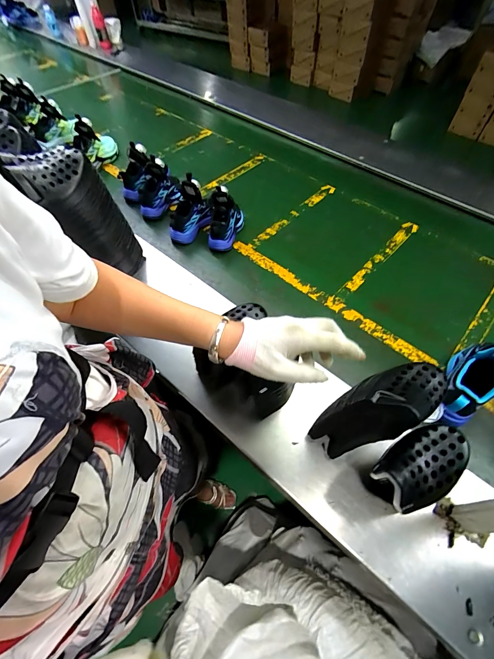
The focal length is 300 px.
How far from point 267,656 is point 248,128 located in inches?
65.29

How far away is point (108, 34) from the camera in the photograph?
1.717m

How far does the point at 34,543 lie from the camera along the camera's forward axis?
0.212m

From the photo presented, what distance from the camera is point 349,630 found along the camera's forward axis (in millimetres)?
452

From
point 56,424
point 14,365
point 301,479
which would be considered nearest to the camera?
point 14,365

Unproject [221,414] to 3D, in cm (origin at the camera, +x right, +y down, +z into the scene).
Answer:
(-4.7, 16.7, 57.0)

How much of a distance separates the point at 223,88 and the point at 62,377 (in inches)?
65.05

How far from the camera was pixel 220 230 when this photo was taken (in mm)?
805

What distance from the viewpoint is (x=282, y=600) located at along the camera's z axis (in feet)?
1.600

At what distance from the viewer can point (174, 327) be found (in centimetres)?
34.3

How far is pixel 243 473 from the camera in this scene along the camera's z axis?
1.108m

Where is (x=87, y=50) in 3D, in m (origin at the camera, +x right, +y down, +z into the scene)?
(-0.850, -1.491, 1.748)

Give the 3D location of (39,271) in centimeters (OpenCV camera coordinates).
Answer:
(-15.5, -4.2, 23.3)

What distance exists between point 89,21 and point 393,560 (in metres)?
2.515

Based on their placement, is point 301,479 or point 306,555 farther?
point 306,555

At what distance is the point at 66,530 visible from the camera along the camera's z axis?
0.242 metres

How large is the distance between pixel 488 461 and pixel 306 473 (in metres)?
0.342

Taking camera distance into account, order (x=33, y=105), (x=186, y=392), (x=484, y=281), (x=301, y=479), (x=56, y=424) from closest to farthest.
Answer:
(x=56, y=424)
(x=301, y=479)
(x=186, y=392)
(x=484, y=281)
(x=33, y=105)

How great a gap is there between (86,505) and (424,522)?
1.631 ft

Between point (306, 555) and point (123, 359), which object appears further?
point (306, 555)

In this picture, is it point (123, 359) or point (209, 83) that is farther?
point (209, 83)

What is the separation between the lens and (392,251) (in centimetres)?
86.1

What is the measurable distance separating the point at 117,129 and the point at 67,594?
4.997ft
